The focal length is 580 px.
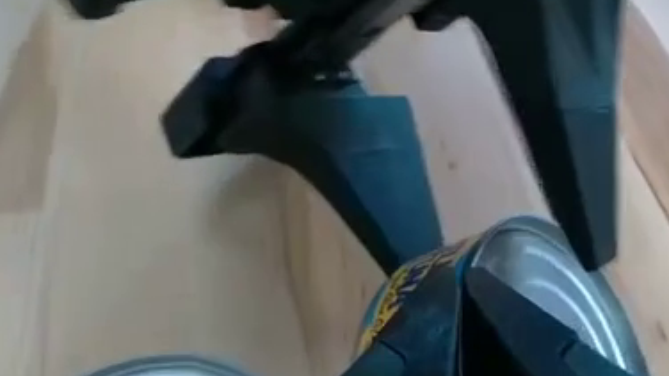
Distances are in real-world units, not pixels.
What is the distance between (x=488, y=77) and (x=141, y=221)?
0.15m

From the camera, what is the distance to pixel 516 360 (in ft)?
0.22

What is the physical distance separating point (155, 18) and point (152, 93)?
0.05m

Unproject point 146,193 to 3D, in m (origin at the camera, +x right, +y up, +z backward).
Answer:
(-0.068, -0.002, -0.225)

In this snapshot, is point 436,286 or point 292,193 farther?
point 292,193

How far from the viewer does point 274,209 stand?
0.22 meters

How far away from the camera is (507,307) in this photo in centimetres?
8.3

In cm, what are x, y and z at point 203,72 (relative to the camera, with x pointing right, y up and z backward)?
(-4.2, 3.8, -19.7)

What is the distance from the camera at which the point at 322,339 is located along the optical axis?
0.618ft

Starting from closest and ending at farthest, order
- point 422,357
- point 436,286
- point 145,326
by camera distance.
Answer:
point 422,357, point 436,286, point 145,326

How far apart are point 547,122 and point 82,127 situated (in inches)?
7.43

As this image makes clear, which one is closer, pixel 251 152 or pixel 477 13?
pixel 477 13

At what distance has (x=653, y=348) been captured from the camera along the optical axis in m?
0.18

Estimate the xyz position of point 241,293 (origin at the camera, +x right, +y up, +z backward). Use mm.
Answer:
(-30, -35, -199)

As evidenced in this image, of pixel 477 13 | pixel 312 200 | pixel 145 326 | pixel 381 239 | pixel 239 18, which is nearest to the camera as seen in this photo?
pixel 477 13

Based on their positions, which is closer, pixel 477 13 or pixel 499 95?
pixel 477 13

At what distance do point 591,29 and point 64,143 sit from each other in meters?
0.20

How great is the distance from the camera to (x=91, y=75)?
260 mm

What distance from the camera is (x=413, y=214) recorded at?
0.595 ft

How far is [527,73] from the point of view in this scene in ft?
0.41

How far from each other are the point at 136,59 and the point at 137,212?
8.0 cm

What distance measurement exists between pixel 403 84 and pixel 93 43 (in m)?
0.14

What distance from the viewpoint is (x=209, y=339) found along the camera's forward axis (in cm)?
19.1
